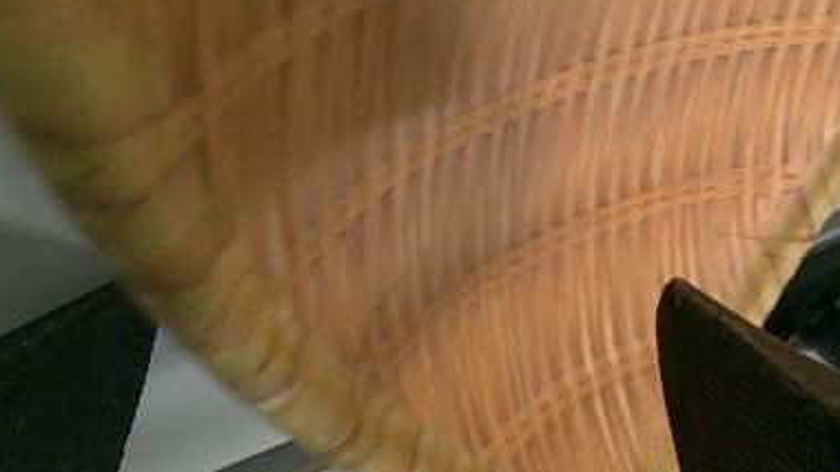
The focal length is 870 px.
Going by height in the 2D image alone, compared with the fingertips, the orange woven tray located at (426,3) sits higher.
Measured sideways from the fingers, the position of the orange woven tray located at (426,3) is 0.2 in right.
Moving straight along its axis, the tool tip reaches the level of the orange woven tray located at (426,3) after 1.0 in.
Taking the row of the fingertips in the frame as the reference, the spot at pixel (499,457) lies below it.
